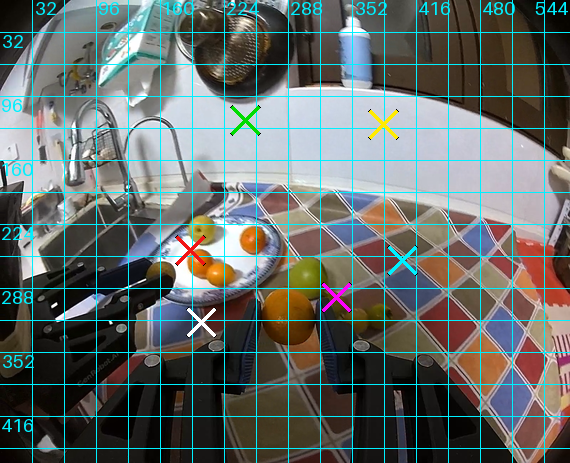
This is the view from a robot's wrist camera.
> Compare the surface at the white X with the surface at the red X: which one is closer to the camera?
The surface at the white X.
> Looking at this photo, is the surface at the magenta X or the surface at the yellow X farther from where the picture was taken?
The surface at the yellow X.
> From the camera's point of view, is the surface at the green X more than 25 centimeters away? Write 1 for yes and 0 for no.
1
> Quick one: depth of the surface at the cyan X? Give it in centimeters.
30.5 centimeters.
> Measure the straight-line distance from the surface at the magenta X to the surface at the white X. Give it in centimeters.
16.2 centimeters.
